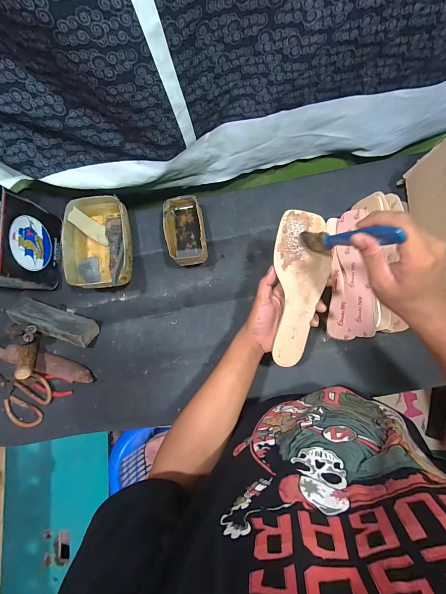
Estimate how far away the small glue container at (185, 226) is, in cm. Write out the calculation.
Edges: (178, 196), (190, 266)
True size ≈ 14.5 cm
Size in the image = √((190 − 178)² + (266 − 196)²) = 71 px
Focal length ≈ 280 px
Distance = focal length × true size ÷ size in the image = 280 × 14.5 ÷ 71 = 57.2 cm
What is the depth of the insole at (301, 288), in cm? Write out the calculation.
Edges: (297, 209), (294, 365)
True size ≈ 24.3 cm
Size in the image = √((297 − 294)² + (365 − 209)²) = 156 px
Distance = focal length × true size ÷ size in the image = 280 × 24.3 ÷ 156 = 43.6 cm
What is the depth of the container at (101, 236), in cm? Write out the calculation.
Edges: (96, 196), (96, 289)
True size ≈ 19.4 cm
Size in the image = 289 − 196 = 93 px
Distance = focal length × true size ÷ size in the image = 280 × 19.4 ÷ 93 = 58.4 cm
